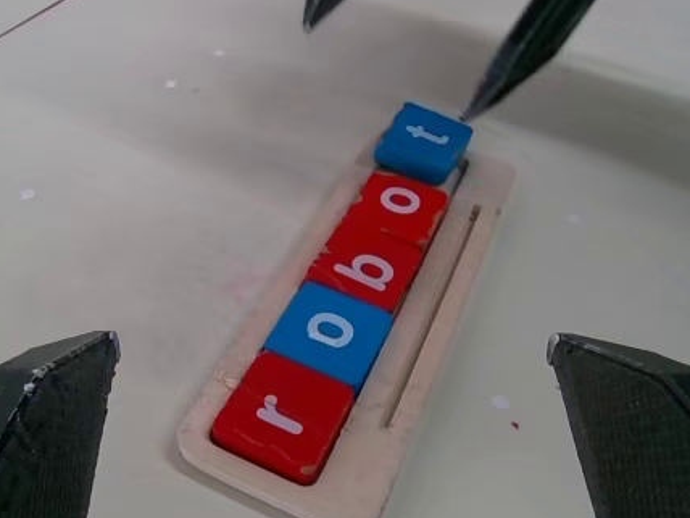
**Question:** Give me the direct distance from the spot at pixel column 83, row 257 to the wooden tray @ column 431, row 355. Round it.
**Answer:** Looks like 12 centimeters.

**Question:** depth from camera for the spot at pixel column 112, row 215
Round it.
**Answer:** 23 centimeters, roughly.

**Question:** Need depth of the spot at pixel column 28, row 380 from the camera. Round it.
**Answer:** It's about 7 centimeters away.

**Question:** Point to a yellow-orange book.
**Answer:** The camera can't see the yellow-orange book from here.

